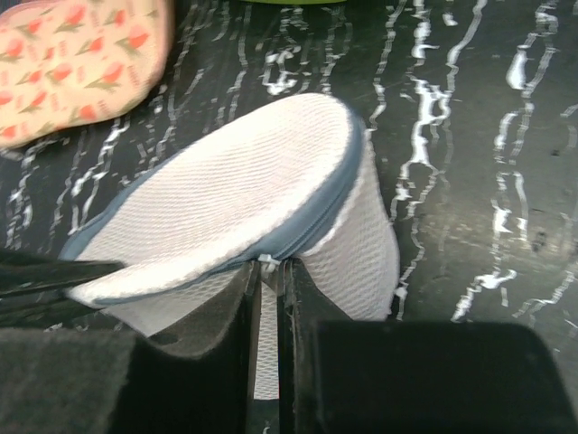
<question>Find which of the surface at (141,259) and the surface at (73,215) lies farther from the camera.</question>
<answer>The surface at (73,215).</answer>
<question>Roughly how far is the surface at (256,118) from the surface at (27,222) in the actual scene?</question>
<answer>384 millimetres.</answer>
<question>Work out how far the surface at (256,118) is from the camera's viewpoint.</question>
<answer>219 millimetres.</answer>
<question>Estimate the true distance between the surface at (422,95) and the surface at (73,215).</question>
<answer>371 millimetres.</answer>
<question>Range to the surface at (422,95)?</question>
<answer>283 millimetres.</answer>
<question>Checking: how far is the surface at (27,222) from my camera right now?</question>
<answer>461 millimetres.</answer>
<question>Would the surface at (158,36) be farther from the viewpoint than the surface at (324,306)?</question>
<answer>Yes.</answer>
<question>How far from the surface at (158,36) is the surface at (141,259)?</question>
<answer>271 millimetres.</answer>
